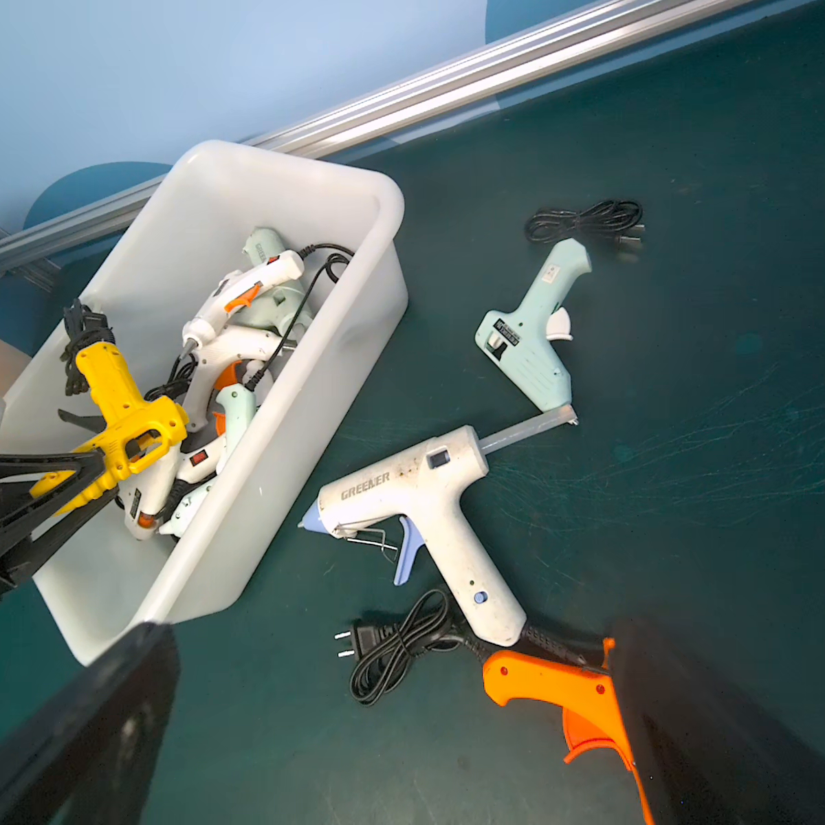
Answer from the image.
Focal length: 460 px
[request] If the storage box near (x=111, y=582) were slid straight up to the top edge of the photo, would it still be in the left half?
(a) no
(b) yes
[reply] b
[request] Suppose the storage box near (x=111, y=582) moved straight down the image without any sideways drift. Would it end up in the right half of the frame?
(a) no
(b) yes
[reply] a
